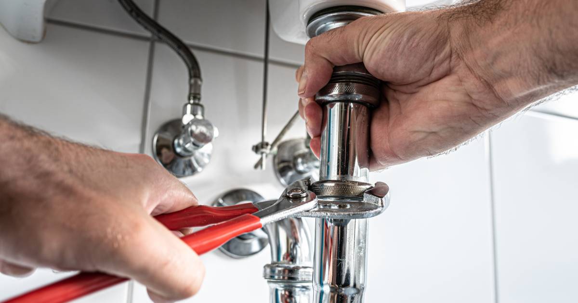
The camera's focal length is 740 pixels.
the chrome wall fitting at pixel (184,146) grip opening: 2.0 inches.
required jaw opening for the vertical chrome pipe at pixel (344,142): 1.2 inches.
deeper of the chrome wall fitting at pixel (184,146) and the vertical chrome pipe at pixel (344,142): The chrome wall fitting.
